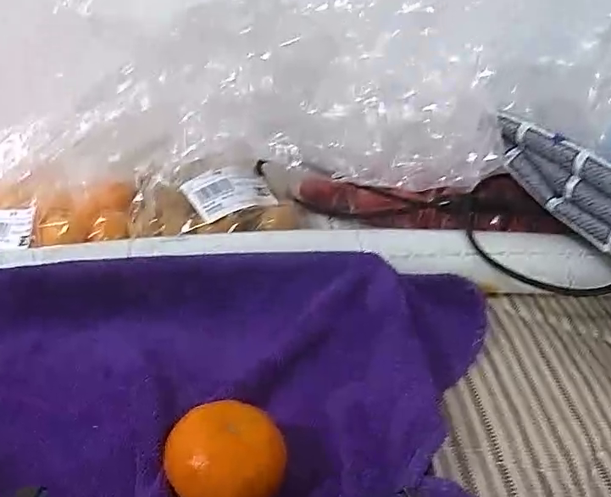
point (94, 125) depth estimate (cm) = 37.0
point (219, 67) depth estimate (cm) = 36.5
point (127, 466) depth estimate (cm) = 17.3
